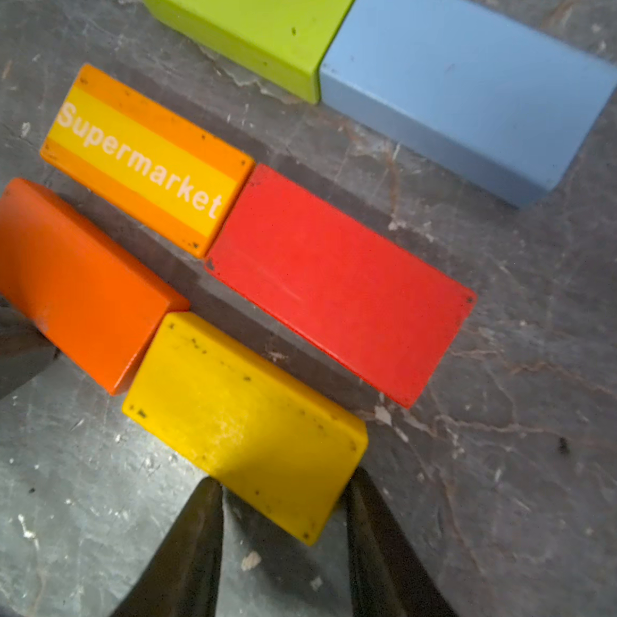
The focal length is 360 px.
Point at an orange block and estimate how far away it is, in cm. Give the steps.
Location: (97, 302)
Opposite edges: (36, 325), (107, 236)
Size in the image = √((107 - 36)² + (325 - 236)²) = 114 px
Physical size ≈ 3.2 cm
Depth = focal length · physical size / size in the image = 360 · 3.2 / 114 = 10.1 cm
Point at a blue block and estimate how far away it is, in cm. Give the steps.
Location: (466, 85)
Opposite edges: (345, 19), (580, 144)
Size in the image = √((580 - 345)² + (144 - 19)²) = 266 px
Physical size ≈ 6.0 cm
Depth = focal length · physical size / size in the image = 360 · 6.0 / 266 = 8.1 cm
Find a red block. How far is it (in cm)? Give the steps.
Location: (317, 269)
Opposite edges: (227, 219), (444, 352)
Size in the image = √((444 - 227)² + (352 - 219)²) = 255 px
Physical size ≈ 6.0 cm
Depth = focal length · physical size / size in the image = 360 · 6.0 / 255 = 8.5 cm
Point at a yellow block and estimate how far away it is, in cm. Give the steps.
Location: (239, 417)
Opposite edges: (143, 361), (343, 488)
Size in the image = √((343 - 143)² + (488 - 361)²) = 237 px
Physical size ≈ 5.9 cm
Depth = focal length · physical size / size in the image = 360 · 5.9 / 237 = 9.0 cm
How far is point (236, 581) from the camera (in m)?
0.101
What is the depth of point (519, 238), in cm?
9.2
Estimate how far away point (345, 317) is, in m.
0.085
